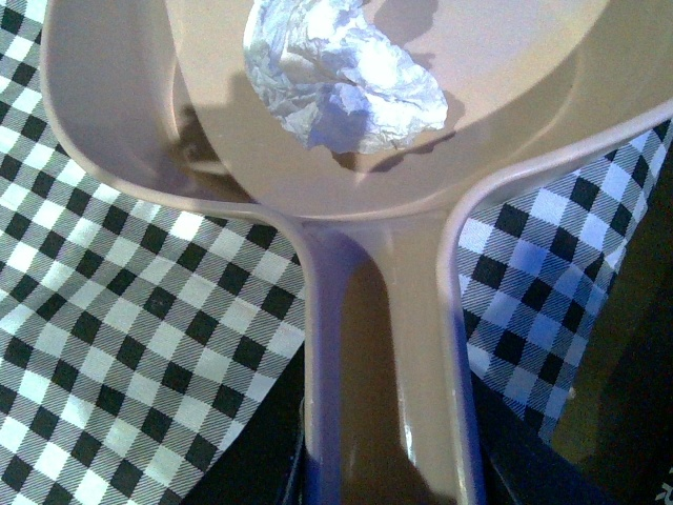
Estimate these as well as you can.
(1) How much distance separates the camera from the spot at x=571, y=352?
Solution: 6.2 inches
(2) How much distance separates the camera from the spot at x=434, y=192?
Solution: 5.7 inches
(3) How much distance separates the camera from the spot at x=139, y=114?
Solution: 6.5 inches
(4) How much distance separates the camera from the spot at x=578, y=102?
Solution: 5.4 inches
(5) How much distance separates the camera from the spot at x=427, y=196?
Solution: 5.7 inches
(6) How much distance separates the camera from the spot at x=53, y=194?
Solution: 7.2 inches
